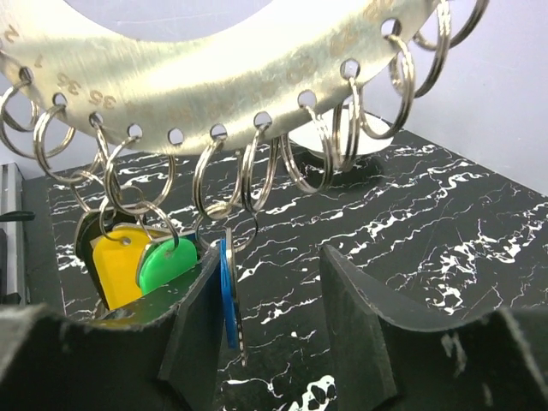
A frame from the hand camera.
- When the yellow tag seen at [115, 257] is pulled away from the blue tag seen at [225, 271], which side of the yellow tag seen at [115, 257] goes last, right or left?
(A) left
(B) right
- (B) right
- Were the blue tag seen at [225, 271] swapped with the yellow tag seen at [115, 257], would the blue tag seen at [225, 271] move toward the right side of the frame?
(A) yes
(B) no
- (B) no
